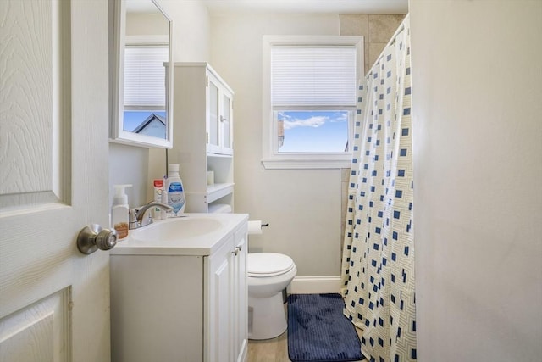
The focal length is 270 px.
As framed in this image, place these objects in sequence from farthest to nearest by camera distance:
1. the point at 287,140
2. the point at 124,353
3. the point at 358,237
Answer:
the point at 287,140 > the point at 358,237 > the point at 124,353

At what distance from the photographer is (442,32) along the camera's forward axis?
2.21ft

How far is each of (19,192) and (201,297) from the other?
0.57 metres

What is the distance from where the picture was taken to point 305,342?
1.70 metres

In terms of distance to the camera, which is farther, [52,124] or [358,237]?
[358,237]

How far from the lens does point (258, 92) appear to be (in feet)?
7.75

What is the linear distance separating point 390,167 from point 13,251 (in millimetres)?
1654

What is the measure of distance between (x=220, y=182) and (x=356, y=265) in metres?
1.24

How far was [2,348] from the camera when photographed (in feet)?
1.33

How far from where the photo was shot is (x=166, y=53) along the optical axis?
1360mm

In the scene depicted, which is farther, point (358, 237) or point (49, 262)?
point (358, 237)

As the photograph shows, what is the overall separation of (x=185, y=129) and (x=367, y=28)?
1853 mm

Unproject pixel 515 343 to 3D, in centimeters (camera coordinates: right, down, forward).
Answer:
(43, 29, 48)

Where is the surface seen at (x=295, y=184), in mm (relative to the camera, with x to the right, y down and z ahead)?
(211, 30, 2371)

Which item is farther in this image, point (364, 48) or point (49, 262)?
point (364, 48)

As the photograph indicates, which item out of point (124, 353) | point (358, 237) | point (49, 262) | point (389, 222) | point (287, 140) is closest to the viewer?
point (49, 262)

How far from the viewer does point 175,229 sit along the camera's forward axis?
128cm

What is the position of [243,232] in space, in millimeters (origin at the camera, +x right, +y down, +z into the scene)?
(-135, 253, 1333)

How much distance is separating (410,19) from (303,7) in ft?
5.55

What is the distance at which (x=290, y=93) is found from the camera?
93.9 inches

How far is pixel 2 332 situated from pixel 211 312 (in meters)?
0.54

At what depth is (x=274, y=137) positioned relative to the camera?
2.41 metres

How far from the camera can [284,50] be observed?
2.37m
